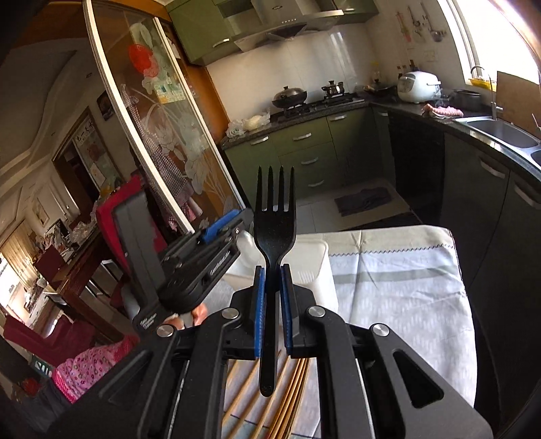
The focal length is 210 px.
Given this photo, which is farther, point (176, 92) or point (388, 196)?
point (388, 196)

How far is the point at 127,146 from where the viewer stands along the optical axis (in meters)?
2.147

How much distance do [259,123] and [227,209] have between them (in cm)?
82.8

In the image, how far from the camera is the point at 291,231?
128 millimetres

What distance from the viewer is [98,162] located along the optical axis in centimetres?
226.4

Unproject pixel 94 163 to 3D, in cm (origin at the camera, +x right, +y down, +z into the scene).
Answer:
(-269.8, -91.9, 227.3)

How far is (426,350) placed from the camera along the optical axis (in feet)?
0.628

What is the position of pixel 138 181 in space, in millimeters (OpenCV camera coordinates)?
(-767, -246, 1036)

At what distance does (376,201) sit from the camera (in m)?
1.557

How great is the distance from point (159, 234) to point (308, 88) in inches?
72.90

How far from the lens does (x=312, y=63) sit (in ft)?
5.104

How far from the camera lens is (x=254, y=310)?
8.1cm

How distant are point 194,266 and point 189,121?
139.8 cm

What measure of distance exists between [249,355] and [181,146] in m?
1.263

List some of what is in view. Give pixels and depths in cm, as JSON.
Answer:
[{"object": "black fork", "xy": [275, 230], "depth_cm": 13.0}, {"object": "pale cloth", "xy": [389, 287], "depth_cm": 30.6}, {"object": "white basket", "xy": [313, 260], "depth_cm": 22.6}]

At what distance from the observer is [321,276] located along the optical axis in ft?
0.678

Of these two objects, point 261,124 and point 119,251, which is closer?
point 119,251

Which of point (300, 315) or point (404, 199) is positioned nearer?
point (300, 315)
